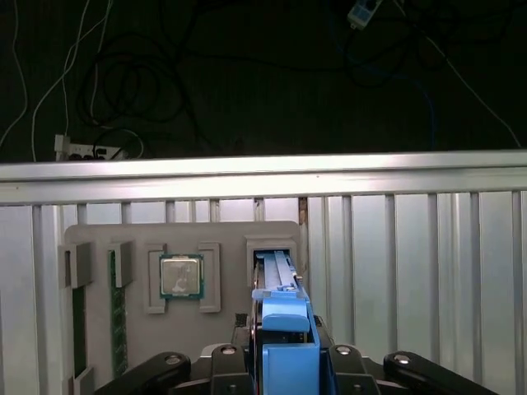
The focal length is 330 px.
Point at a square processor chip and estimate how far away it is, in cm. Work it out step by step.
Position in the image: (179, 276)
Endpoints: (159, 276), (202, 276)
Size in the image = 202 − 159 = 43 px
True size ≈ 3.6 cm
Depth = focal length × true size ÷ size in the image = 330 × 3.6 ÷ 43 = 27.6 cm
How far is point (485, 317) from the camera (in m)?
0.300
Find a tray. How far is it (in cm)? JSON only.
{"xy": [223, 234], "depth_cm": 28.6}
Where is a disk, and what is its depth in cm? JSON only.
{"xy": [279, 281], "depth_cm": 17.3}
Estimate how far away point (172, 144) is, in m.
1.110
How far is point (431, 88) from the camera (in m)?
1.129
